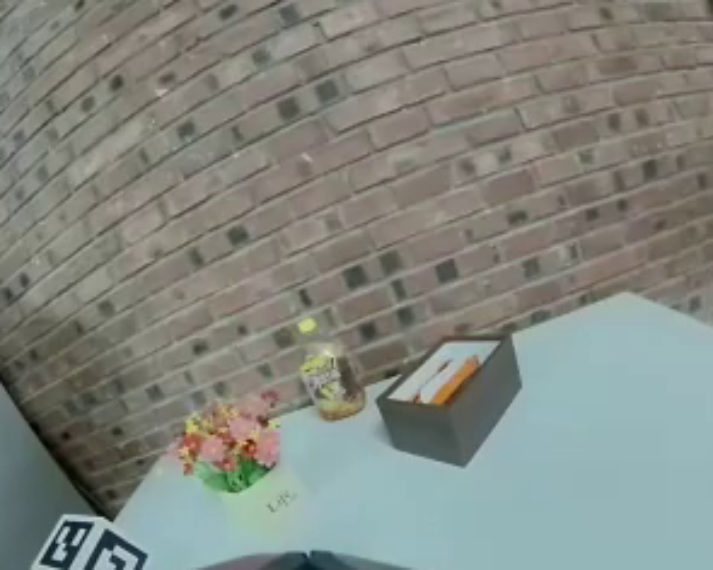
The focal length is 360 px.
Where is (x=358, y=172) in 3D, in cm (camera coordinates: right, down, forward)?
(0.6, -22.2, 73.5)

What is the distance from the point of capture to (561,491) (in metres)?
0.344

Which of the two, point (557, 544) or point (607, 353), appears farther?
point (607, 353)

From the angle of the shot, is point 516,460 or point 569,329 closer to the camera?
point 516,460

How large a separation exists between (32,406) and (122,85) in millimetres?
893

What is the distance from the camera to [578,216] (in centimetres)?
76.7

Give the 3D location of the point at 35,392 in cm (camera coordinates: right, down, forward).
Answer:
(-90.7, 25.7, 77.5)

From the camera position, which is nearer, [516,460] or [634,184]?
[516,460]

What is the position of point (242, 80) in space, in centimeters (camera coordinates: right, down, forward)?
(-21.3, -41.4, 69.4)

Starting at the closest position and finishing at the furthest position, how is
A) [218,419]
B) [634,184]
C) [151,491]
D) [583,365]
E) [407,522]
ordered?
[407,522] → [218,419] → [583,365] → [151,491] → [634,184]

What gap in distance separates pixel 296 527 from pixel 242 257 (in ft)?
1.753

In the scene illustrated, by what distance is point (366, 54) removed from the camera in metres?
0.698

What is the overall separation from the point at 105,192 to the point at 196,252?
0.255 meters

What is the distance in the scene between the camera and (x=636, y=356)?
522 mm

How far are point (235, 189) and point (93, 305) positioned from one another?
0.441 m

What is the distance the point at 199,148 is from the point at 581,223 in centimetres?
81.3

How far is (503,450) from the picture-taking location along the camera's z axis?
0.446 meters

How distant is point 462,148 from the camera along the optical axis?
2.418 feet

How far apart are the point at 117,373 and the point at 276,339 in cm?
42.7

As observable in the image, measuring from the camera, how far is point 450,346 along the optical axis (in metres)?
0.621

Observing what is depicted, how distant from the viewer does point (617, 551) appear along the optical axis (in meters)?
0.248

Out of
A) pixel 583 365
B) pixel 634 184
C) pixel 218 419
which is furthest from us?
pixel 634 184

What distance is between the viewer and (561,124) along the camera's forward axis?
0.735m
